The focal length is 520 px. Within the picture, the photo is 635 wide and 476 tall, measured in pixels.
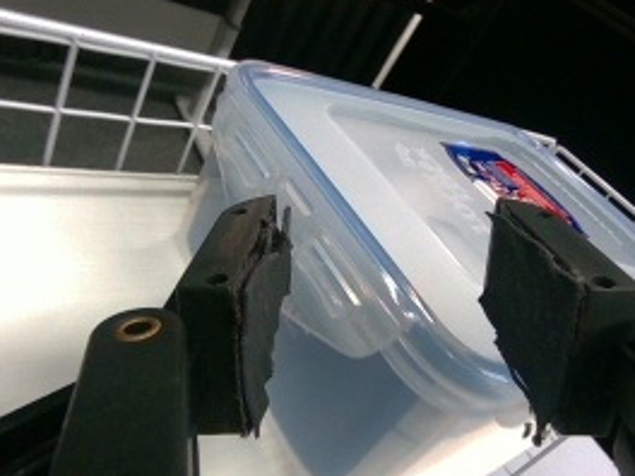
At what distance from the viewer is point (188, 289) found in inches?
2.97

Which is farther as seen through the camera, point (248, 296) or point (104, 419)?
point (248, 296)

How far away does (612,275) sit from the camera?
7.6cm

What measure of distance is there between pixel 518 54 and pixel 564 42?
0.323 feet

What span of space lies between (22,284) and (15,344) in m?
0.05

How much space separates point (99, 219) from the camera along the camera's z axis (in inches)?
16.98

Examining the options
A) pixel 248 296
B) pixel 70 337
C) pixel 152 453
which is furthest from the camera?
pixel 70 337

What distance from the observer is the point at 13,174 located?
0.42 meters

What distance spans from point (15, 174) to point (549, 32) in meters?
1.08

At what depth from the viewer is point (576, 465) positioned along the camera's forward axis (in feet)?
1.66

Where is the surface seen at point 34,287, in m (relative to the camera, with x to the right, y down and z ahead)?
(-0.193, 0.034, 0.364)

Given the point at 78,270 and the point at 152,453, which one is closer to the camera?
the point at 152,453

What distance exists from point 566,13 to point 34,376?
1165 mm

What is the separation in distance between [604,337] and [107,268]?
0.38 m

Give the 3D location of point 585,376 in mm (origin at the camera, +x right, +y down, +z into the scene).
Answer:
(41, 21, 78)

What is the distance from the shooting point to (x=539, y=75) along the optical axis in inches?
44.16

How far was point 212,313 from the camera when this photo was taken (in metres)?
0.08

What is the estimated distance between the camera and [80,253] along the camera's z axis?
1.309 feet

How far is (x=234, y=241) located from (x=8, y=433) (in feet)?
0.14

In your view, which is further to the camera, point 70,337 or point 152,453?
point 70,337

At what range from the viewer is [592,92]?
1059mm

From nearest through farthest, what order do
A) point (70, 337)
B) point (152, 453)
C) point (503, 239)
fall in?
point (152, 453) → point (503, 239) → point (70, 337)

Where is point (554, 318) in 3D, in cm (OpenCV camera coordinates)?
(3.7, 1.3, 8.1)
